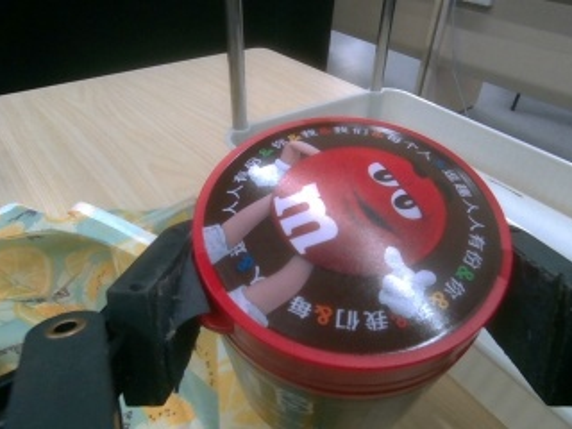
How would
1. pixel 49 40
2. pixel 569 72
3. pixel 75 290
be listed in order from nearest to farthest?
pixel 75 290 < pixel 49 40 < pixel 569 72

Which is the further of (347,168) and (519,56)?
(519,56)

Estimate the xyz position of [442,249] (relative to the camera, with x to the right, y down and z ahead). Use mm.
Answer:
(32, 7, 77)

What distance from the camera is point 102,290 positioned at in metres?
0.256

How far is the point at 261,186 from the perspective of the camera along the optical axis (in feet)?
0.288

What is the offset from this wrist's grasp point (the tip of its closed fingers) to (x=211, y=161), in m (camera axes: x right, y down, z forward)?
(-0.093, -0.063, 0.309)

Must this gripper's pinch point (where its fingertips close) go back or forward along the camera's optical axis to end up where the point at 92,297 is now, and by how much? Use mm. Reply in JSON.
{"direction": "forward", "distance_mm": 147}

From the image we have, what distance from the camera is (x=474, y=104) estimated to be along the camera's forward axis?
210.2 cm

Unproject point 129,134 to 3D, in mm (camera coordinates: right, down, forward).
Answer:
(-183, -94, 464)

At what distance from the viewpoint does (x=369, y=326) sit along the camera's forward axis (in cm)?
6.7

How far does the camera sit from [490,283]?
0.073m

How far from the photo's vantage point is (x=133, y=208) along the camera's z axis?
0.357m

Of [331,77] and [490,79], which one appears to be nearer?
[331,77]

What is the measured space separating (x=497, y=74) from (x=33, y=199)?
5.421 feet

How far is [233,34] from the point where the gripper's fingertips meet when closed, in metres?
0.216

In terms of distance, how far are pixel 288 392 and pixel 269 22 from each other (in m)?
1.281

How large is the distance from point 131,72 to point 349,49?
245.2cm

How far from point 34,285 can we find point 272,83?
44.5 cm

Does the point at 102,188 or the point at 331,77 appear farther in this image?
the point at 331,77

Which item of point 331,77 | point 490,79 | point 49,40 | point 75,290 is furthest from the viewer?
point 490,79

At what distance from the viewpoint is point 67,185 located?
1.259ft

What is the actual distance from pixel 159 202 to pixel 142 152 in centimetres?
10.0

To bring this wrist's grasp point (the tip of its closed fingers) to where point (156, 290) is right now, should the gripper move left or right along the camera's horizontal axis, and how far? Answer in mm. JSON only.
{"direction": "left", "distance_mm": 36}

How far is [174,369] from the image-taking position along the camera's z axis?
7.4cm

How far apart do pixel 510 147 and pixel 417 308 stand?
0.315m

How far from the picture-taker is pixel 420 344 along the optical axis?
0.065 metres

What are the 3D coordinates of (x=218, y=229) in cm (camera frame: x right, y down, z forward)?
(-1.4, 0.3, 8.1)
